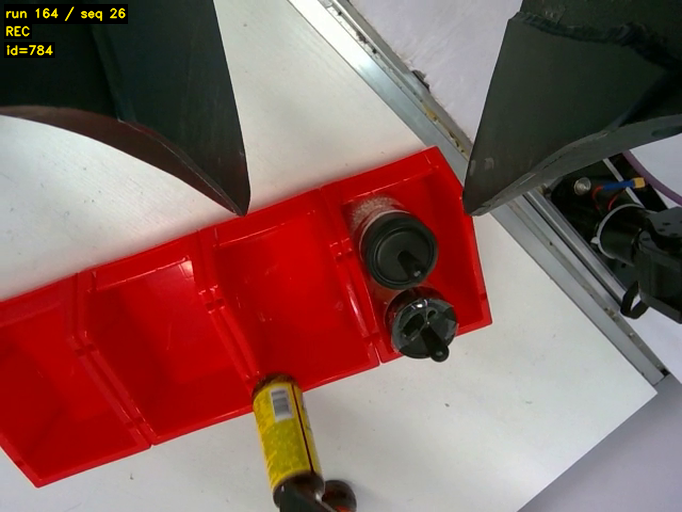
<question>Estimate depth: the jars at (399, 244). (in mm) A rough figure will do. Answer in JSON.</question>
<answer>{"result_mm": 338}</answer>
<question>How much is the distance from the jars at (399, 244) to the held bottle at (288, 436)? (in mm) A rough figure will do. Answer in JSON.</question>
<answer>{"result_mm": 169}</answer>
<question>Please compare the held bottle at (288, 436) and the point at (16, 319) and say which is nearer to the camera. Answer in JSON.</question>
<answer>{"result": "held bottle at (288, 436)"}</answer>
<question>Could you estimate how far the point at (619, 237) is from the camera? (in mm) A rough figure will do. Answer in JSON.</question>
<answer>{"result_mm": 441}</answer>
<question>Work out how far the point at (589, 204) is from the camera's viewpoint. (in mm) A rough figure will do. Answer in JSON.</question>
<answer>{"result_mm": 466}</answer>
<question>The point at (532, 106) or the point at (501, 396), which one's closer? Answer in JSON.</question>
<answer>{"result": "point at (532, 106)"}</answer>
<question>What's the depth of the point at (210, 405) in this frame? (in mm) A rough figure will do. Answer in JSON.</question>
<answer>{"result_mm": 424}</answer>
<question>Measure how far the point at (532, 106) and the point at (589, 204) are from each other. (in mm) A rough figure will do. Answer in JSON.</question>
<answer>{"result_mm": 436}</answer>
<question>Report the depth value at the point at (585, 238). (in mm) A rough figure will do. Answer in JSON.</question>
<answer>{"result_mm": 483}</answer>
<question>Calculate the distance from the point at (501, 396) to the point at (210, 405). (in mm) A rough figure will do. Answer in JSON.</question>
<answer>{"result_mm": 376}</answer>
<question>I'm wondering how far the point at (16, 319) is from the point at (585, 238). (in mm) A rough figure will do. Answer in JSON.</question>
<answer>{"result_mm": 598}</answer>
